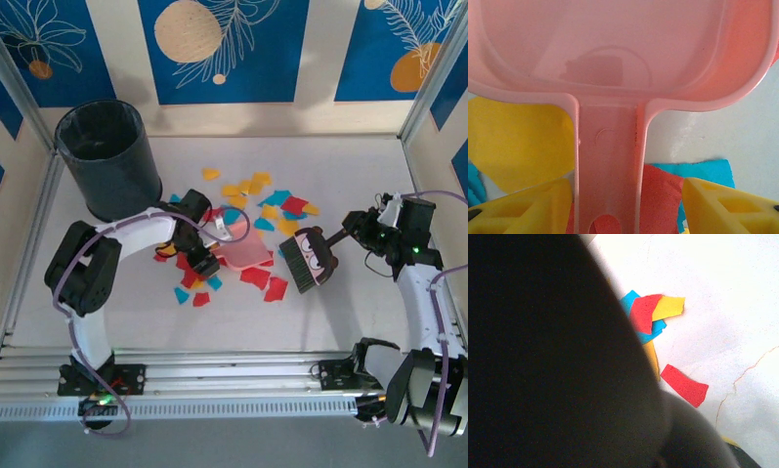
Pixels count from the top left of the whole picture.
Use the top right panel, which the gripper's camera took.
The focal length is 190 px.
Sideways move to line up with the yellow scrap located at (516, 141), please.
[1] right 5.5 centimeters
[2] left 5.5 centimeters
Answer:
[2]
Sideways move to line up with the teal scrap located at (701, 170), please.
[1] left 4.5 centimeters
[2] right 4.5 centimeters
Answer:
[2]
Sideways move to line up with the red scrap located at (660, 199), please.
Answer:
right 2.0 centimeters
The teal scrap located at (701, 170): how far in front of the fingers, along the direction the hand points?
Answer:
2.0 centimeters
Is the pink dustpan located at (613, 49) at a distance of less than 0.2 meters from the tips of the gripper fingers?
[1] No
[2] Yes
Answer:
[2]
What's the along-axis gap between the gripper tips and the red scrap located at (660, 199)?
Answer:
1.0 centimeters
